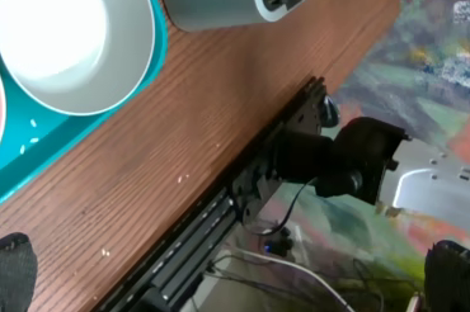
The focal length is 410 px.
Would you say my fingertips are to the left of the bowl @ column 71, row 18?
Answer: no
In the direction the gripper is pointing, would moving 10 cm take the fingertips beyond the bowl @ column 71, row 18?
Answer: no
